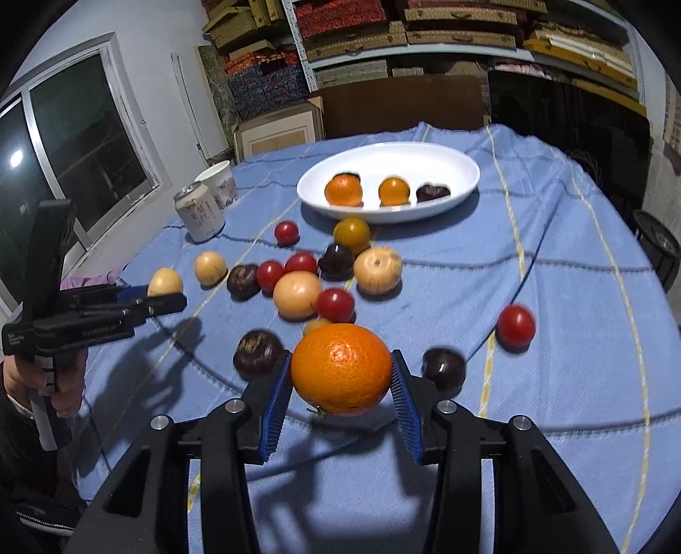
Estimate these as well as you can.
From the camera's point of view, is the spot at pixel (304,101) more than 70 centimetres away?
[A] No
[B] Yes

B

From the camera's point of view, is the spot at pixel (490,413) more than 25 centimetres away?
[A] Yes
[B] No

B

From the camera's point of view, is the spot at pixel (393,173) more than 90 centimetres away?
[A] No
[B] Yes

A

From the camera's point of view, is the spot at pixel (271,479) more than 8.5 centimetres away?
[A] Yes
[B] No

A

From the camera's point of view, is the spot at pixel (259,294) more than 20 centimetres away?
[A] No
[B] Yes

B

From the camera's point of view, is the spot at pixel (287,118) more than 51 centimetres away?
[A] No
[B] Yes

B

